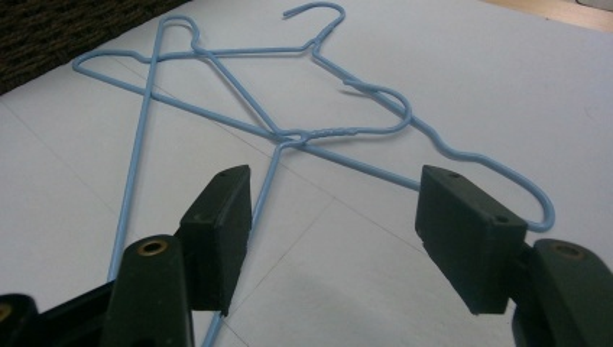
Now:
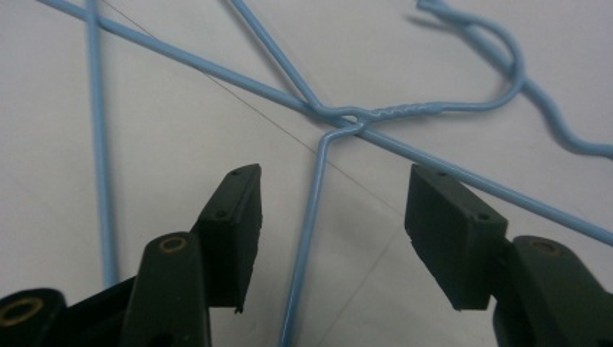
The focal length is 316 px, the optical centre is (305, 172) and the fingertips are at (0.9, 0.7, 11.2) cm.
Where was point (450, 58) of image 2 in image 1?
[365, 108]
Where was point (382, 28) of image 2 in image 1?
[323, 95]
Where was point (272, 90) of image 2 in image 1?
[249, 125]
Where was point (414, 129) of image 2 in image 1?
[340, 144]
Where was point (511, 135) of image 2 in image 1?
[406, 148]
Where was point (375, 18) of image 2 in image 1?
[318, 90]
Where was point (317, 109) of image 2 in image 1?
[276, 132]
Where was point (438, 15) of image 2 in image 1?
[356, 87]
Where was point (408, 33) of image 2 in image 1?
[340, 98]
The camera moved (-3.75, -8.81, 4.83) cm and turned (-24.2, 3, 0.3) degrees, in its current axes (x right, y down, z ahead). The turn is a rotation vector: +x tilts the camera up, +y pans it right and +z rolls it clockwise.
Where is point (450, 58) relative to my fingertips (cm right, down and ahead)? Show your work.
Same point in image 1: (365, 108)
Lens distortion: small
Without the rotation = (365, 108) rotated by (24.2, -3, -0.3) degrees = (357, -53)
Parallax in y = -53 - 58 = -111 px
Pixels from centre = -53 - 172 = -225 px
Depth = (focal length × move down - pixels from centre × move ahead) / parallax = (316 × (-8.81) - (-225) × 4.83) / (-111) = (-2783.96 - (-1086.75)) / (-111) = -1697.21 / (-111) = 15.3 cm
Right of the camera = (x - centre x) × depth / focal length = (450 - 305) × 15.3 / 316 = 7.0 cm
Down from the camera = (y - centre y) × depth / focal length = (58 - 172) × 15.3 / 316 = -5.5 cm
From the fingertips = (right, down, depth) - fingertips = (7.0, -5.5, 15.3) - (0.9, 0.7, 11.2) = (6.1, -6.2, 4.1) cm
Is that point where the fingertips would close? no
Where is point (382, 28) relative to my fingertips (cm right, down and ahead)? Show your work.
Same point in image 1: (323, 95)
Lens distortion: small
Without the rotation = (323, 95) rotated by (24.2, -3, -0.3) degrees = (307, -74)
Parallax in y = -74 - 28 = -102 px
Pixels from centre = -74 - 172 = -246 px
Depth = (focal length × move down - pixels from centre × move ahead) / parallax = (316 × (-8.81) - (-246) × 4.83) / (-102) = (-2783.96 - (-1188.18)) / (-102) = -1595.78 / (-102) = 15.6 cm
Right of the camera = (x - centre x) × depth / focal length = (382 - 305) × 15.6 / 316 = 3.8 cm
Down from the camera = (y - centre y) × depth / focal length = (28 - 172) × 15.6 / 316 = -7.1 cm
From the fingertips = (right, down, depth) - fingertips = (3.8, -7.1, 15.6) - (0.9, 0.7, 11.2) = (2.9, -7.8, 4.4) cm
Is that point where the fingertips would close? no
